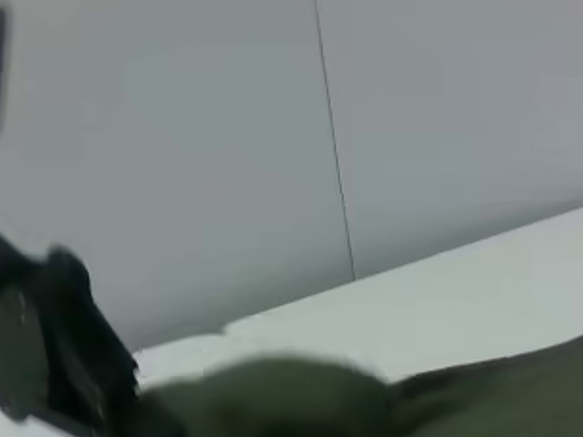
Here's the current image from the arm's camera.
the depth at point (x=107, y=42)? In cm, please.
Around 96.4 centimeters.
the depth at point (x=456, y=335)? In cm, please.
Around 84.0 centimeters.
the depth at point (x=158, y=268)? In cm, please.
Around 100.4 centimeters.
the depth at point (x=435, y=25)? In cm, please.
Around 114.5 centimeters.
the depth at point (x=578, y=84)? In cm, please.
Around 124.7 centimeters.
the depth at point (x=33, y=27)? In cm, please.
Around 92.9 centimeters.
